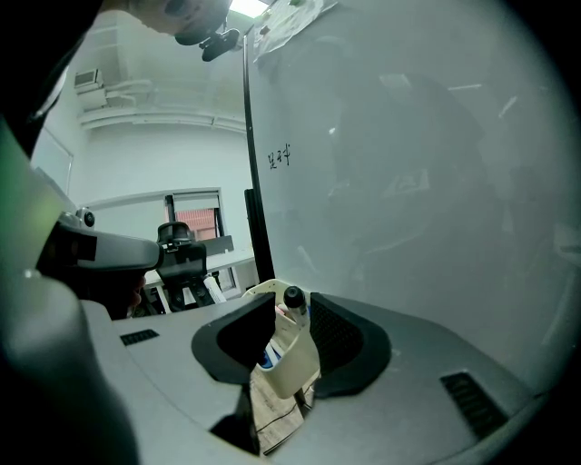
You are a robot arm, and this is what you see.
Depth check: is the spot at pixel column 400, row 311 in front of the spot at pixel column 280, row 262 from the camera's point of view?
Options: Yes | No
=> Yes
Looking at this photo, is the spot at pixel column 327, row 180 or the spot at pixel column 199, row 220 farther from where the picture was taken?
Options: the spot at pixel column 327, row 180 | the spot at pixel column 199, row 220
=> the spot at pixel column 199, row 220
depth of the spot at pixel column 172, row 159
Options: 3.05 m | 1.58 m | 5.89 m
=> 1.58 m
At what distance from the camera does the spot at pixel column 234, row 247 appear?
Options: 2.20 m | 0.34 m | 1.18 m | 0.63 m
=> 2.20 m
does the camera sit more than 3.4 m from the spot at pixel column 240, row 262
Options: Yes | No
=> No
